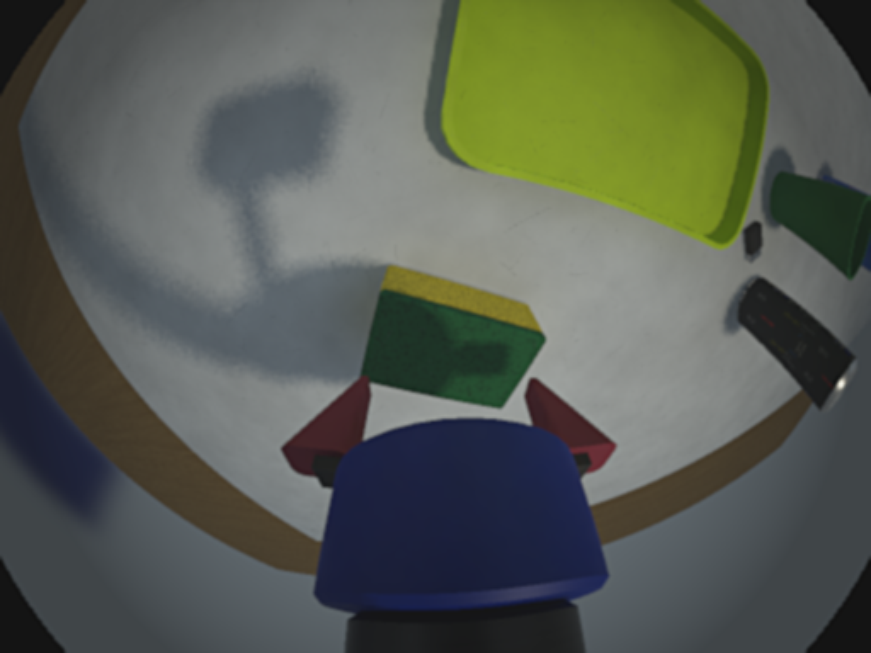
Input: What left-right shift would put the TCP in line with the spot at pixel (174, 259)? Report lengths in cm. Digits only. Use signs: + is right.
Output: -18.6
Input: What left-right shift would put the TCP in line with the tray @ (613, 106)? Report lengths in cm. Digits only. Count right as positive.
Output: 8.8
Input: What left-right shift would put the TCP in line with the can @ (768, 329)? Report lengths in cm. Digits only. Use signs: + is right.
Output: 27.2
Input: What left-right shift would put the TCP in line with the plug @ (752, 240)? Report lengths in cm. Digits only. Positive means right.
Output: 24.6
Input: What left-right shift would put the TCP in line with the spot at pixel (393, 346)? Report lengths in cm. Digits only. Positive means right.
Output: -2.7
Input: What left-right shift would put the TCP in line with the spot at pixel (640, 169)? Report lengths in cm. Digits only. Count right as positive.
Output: 11.1
